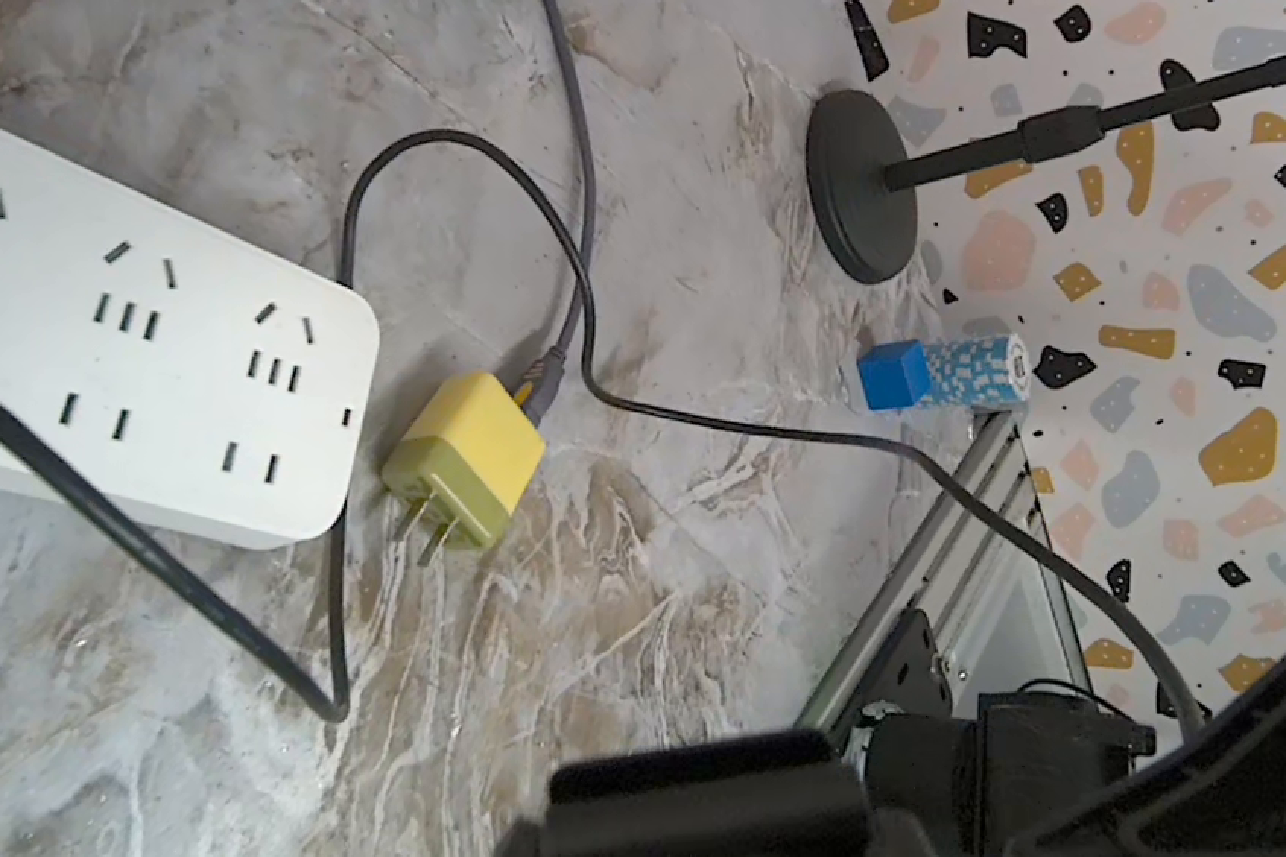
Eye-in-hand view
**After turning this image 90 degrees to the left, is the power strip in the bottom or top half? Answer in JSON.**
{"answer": "bottom"}

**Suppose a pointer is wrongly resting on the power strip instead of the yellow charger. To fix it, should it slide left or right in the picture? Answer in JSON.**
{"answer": "right"}

